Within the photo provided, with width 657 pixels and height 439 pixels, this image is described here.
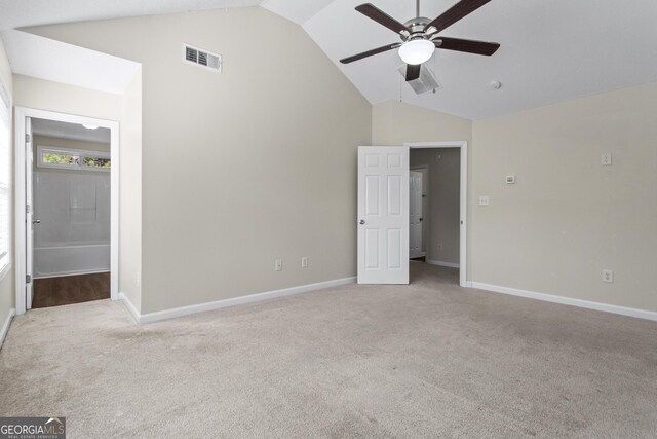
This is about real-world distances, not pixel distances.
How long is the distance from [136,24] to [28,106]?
145cm

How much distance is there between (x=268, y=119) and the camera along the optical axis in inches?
155

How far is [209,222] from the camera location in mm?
3479

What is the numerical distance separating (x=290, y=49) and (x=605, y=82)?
137 inches

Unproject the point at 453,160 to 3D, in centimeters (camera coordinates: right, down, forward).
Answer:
(241, -113, 648)

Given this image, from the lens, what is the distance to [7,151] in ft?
9.93

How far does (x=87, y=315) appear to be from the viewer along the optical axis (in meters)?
3.37

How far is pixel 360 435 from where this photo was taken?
5.20ft

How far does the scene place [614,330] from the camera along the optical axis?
302 centimetres

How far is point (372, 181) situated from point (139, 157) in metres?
2.92

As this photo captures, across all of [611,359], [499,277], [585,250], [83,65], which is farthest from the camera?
[499,277]

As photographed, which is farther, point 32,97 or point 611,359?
point 32,97

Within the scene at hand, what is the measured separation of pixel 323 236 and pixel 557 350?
2815 mm

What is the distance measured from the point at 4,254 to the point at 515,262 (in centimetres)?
538

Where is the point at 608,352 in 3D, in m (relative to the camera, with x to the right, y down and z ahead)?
(2.13, 1.01, 2.55)

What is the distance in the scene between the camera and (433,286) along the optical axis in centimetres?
470

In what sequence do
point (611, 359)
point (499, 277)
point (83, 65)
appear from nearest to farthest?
point (611, 359) < point (83, 65) < point (499, 277)

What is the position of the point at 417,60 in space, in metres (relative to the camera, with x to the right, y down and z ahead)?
(0.67, -1.19, 2.51)

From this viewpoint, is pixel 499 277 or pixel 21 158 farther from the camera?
pixel 499 277

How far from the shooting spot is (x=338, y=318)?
10.8 feet

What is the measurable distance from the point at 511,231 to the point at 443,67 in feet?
7.28

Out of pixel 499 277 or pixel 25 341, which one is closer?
pixel 25 341

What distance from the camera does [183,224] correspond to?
130 inches
